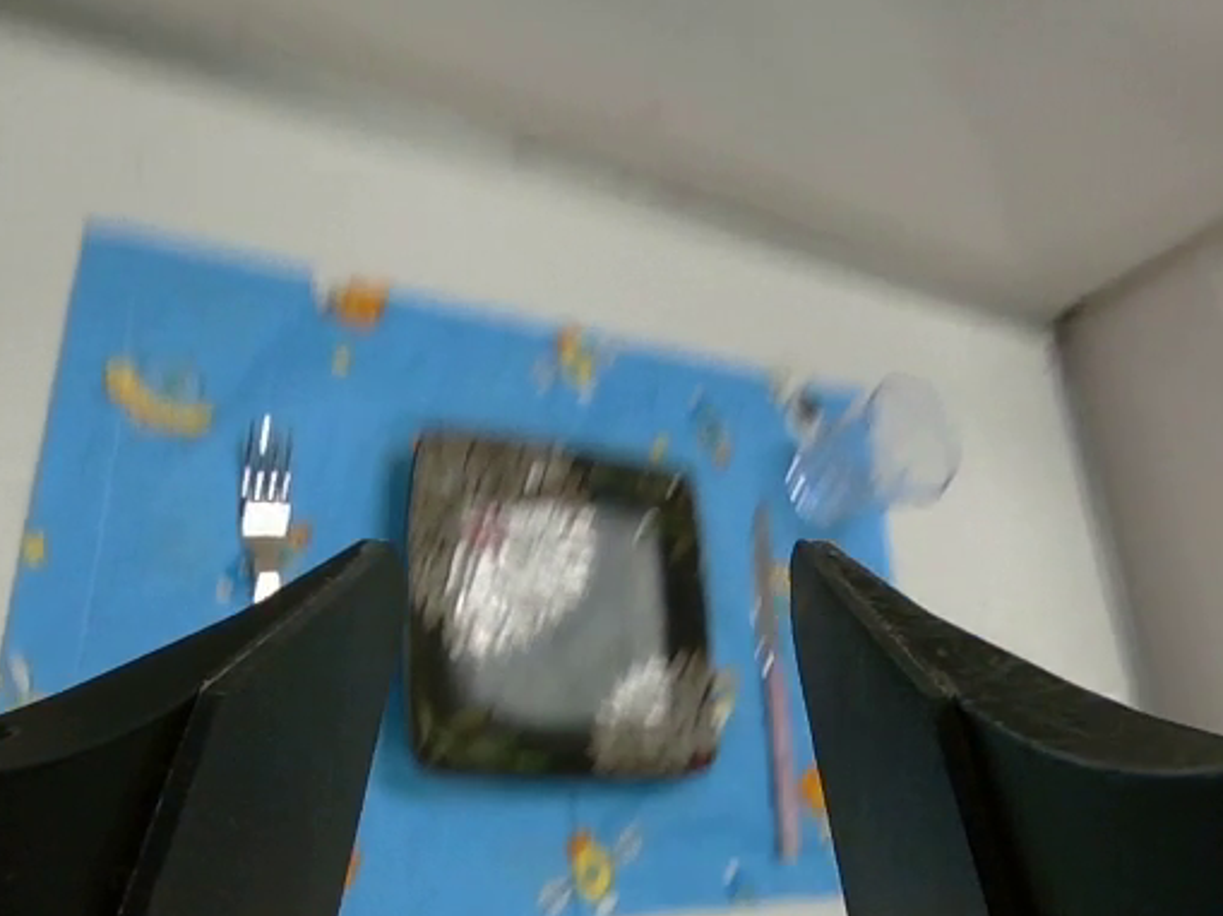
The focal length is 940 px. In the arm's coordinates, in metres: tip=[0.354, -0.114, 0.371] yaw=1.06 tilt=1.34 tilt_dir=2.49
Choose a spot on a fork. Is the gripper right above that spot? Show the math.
Fork: at (265, 472)
Going straight down, the gripper lands at: (233, 763)
Offset right in the image ≈ -0.005 m (measured parallel to the ground, though from here the point appears right of the landing spot)
Offset up in the image ≈ 0.146 m
Image right, in the arm's axes = (cos(yaw), sin(yaw)) = (cos(1.06), sin(1.06)) = (0.489, 0.872)
Image up, in the arm's axes = (-sin(yaw), cos(yaw)) = (-0.872, 0.489)
Move = offset right · image right + offset up · image up = -0.005 · (0.489, 0.872) + 0.146 · (-0.872, 0.489) = (-0.130, 0.067) m
New position = tip + move = (0.354, -0.114) + (-0.130, 0.067) = (0.224, -0.047) m
Distance to move = √((-0.130)² + 0.067²) = 0.146 m
Lined up (within 0.02 m)? 0.146 ≥ 0.02, so no
